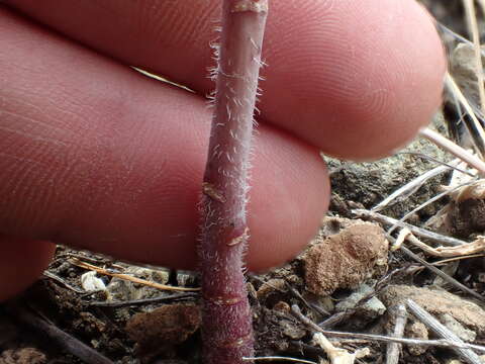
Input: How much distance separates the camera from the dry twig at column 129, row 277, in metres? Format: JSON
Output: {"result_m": 0.119}
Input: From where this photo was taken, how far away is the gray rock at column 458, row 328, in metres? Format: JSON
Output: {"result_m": 0.108}
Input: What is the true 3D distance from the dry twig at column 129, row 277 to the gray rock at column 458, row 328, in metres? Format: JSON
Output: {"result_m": 0.038}
